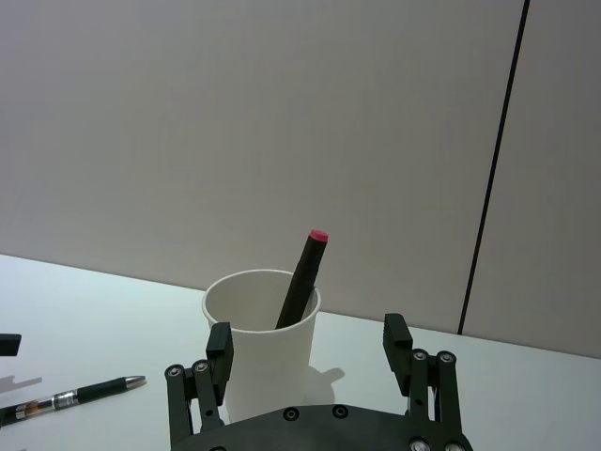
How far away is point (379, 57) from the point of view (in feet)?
1.125

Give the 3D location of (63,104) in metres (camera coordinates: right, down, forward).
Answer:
(-0.294, -0.152, 0.459)

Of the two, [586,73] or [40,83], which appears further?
[40,83]

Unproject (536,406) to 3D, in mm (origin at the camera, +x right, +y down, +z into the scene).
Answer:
(222, 168, 340)

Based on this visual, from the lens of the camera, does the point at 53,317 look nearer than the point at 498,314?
No

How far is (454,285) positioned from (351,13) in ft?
0.972

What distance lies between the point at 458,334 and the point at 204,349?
0.291 meters

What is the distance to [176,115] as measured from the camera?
1.390 ft

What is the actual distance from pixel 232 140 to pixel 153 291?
0.236 metres

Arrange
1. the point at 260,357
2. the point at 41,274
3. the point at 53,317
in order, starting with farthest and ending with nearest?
the point at 41,274 → the point at 53,317 → the point at 260,357

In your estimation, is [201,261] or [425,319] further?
[201,261]

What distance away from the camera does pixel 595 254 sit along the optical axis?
352mm

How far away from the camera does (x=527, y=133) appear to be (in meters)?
0.331

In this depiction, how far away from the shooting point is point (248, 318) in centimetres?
31.7

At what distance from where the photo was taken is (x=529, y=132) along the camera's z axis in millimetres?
330

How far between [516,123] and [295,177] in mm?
219

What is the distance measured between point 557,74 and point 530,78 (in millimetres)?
20

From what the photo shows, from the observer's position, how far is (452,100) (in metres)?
0.339

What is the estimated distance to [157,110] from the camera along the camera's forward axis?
428 mm

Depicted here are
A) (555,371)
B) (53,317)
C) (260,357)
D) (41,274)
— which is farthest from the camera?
(41,274)

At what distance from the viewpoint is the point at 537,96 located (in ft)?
1.042

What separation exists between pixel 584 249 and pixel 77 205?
24.05 inches

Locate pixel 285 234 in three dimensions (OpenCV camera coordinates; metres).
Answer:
(-0.016, 0.010, 0.443)
